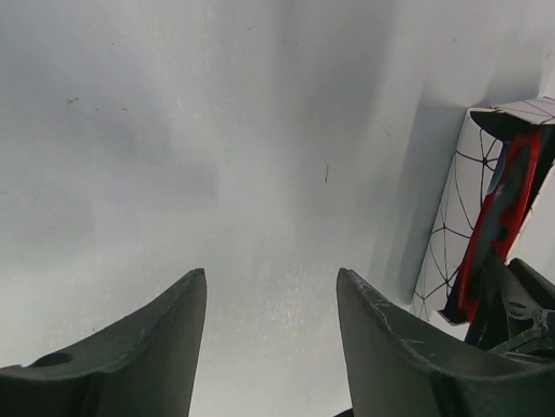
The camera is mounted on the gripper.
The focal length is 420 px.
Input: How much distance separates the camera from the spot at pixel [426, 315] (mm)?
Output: Measured from the camera, the spot at pixel [426, 315] is 306 mm away.
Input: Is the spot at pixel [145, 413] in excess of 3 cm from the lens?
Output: Yes
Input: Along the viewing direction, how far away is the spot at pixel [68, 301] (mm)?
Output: Along the camera's viewing axis, the spot at pixel [68, 301] is 165 mm out.
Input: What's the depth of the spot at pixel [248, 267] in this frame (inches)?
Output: Relative to the camera, the spot at pixel [248, 267] sits at a depth of 8.3 in.
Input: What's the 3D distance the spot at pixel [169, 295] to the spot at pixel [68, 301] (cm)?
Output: A string stretched from the spot at pixel [169, 295] to the spot at pixel [68, 301] would measure 7.5 cm.
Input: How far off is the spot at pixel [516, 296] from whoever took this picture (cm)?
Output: From where the picture was taken, the spot at pixel [516, 296] is about 22.6 cm away.
